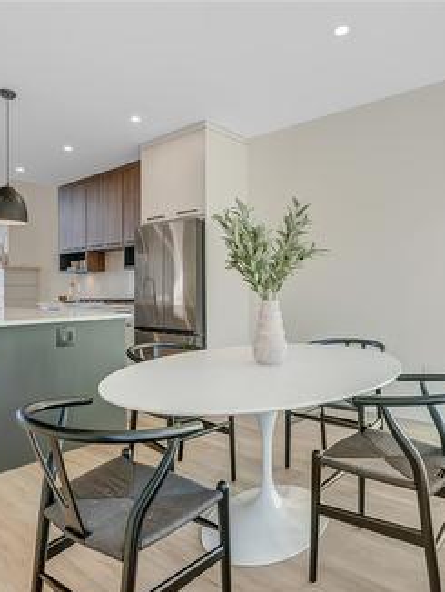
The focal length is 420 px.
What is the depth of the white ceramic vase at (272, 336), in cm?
192.3
